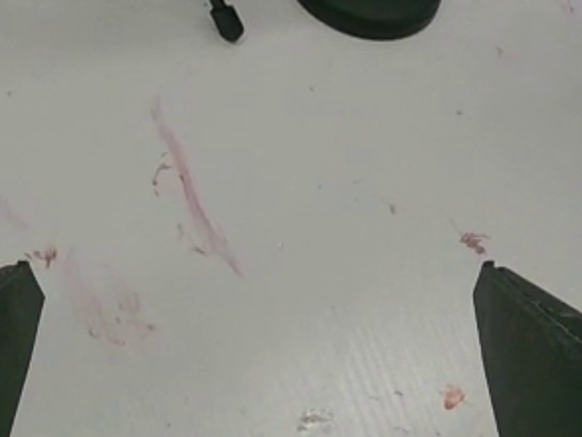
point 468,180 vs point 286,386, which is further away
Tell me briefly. The more distant is point 468,180.
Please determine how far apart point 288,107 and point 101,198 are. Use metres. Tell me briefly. 0.123 m
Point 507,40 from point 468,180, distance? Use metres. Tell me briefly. Just about 0.128 m.
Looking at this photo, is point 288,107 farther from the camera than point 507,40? No
